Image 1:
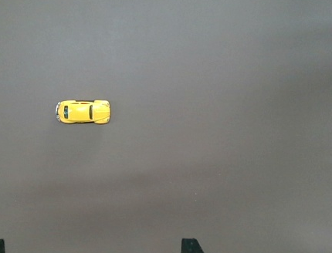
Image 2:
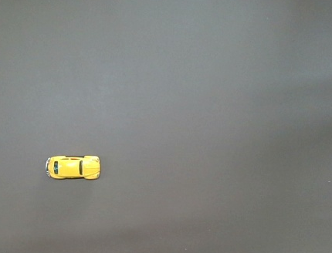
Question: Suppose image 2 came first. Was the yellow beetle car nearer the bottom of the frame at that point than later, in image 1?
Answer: Yes.

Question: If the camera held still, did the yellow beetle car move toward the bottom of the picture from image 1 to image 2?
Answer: Yes.

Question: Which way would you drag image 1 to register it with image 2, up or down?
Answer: Down.

